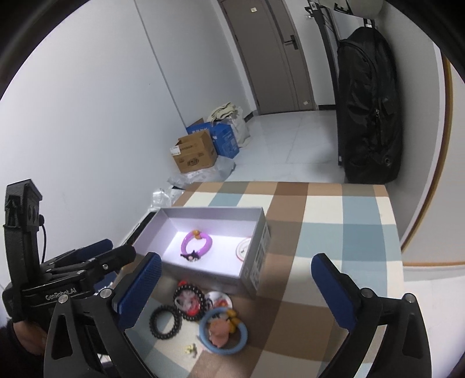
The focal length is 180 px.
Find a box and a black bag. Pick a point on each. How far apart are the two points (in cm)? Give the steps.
Box: at (194, 152), depth ≈ 113.2 cm
Black bag: at (368, 106), depth ≈ 26.8 cm
Gap across the image ≈ 57.9 cm
Depth gap = 113.2 - 26.8 = 86.4 cm
Straight-line distance = √(gap across the image² + depth gap²) = √(57.9² + 86.4²) = 104.0 cm
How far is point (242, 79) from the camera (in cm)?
204.7
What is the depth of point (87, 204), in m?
0.72
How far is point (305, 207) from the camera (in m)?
0.28
